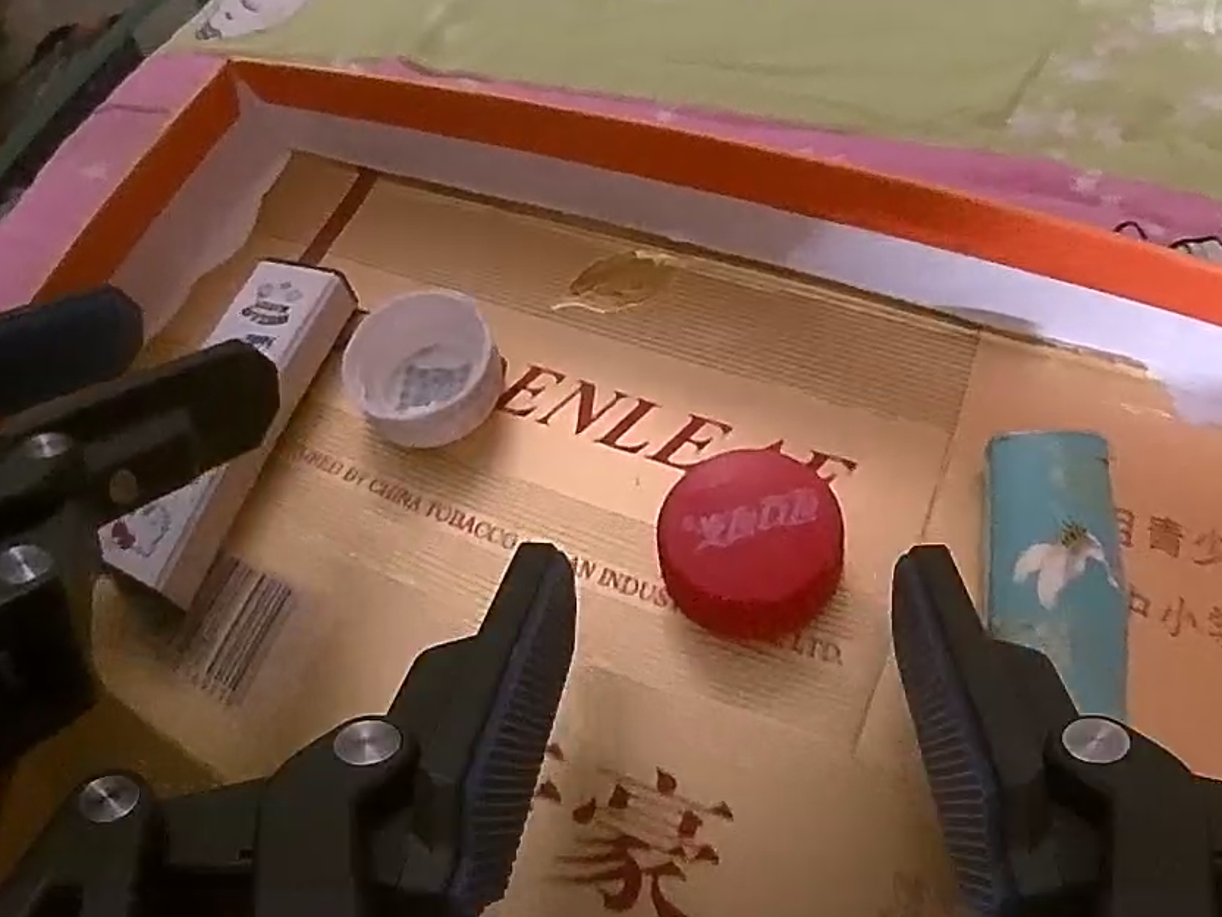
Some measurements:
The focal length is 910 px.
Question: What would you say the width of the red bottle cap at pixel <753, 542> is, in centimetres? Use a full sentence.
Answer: The true width of the red bottle cap at pixel <753, 542> is 2.9 centimetres.

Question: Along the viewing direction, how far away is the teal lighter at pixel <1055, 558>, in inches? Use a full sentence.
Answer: The z-distance from the camera to the teal lighter at pixel <1055, 558> is 5.2 inches.

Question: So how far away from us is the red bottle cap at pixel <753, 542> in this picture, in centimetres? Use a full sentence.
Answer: Measured from the camera, the red bottle cap at pixel <753, 542> is 13.6 centimetres away.

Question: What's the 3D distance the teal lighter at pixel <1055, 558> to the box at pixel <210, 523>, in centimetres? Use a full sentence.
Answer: The distance from the teal lighter at pixel <1055, 558> to the box at pixel <210, 523> is 14.8 centimetres.

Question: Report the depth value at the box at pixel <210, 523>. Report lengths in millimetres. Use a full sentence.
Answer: Along the camera's viewing axis, the box at pixel <210, 523> is 145 millimetres out.

